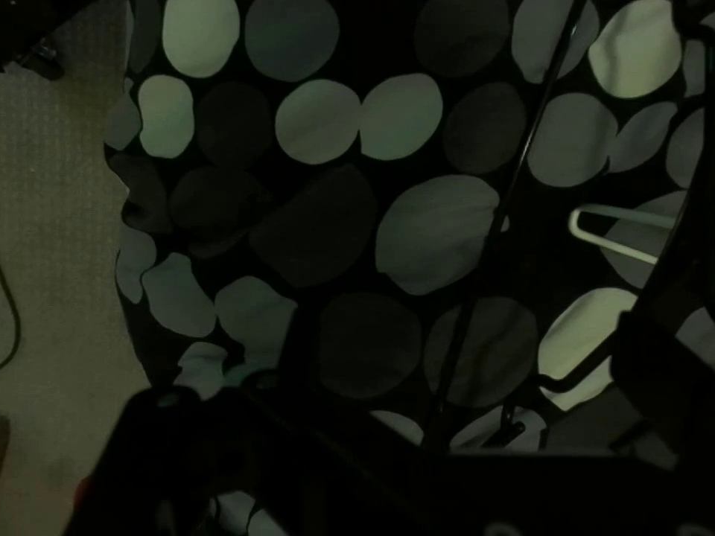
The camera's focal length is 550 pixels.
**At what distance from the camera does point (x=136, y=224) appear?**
43.2 cm.

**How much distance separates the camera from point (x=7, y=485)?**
118.7 cm.

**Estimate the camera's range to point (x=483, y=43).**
30.4 cm.

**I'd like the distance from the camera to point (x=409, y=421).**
36.6 cm.

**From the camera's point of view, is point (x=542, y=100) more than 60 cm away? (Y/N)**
N.

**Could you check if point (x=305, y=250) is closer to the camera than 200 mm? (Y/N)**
N.

